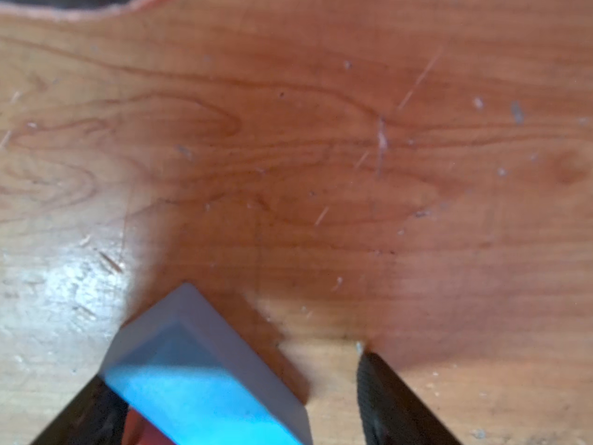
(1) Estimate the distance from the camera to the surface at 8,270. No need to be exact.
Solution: Approximately 8 cm
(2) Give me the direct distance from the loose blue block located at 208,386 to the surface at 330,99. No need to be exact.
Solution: Approximately 7 cm
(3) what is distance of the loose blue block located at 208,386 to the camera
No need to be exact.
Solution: Approximately 8 cm
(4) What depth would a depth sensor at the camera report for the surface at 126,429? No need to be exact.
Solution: Approximately 9 cm
